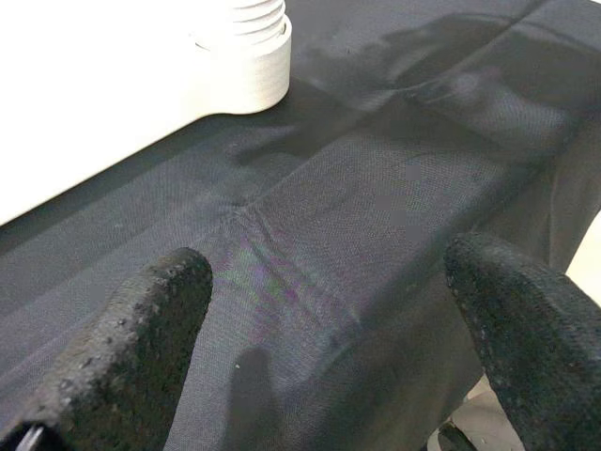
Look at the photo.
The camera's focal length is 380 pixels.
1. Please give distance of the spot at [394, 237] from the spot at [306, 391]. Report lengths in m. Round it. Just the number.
0.09
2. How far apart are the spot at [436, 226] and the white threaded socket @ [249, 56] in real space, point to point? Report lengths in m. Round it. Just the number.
0.14
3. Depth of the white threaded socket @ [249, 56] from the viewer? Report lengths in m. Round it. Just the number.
0.22
